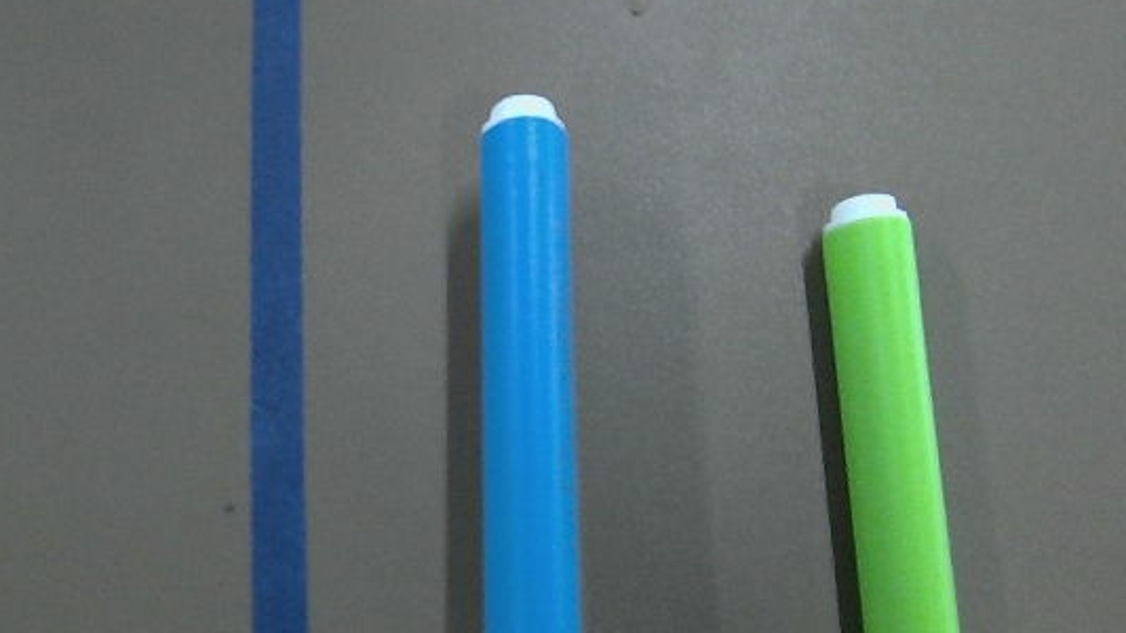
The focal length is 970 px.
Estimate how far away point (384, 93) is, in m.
0.196
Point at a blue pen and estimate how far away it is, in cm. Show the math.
Position in the image: (532, 608)
Endpoints: (485, 474), (574, 473)
Apparent size = √((574 - 485)² + (474 - 473)²) = 89 px
Actual size ≈ 1.4 cm
Distance = focal length × actual size / apparent size = 970 × 1.4 / 89 = 15.3 cm
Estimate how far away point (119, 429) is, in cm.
18.2
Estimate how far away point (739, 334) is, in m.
0.183
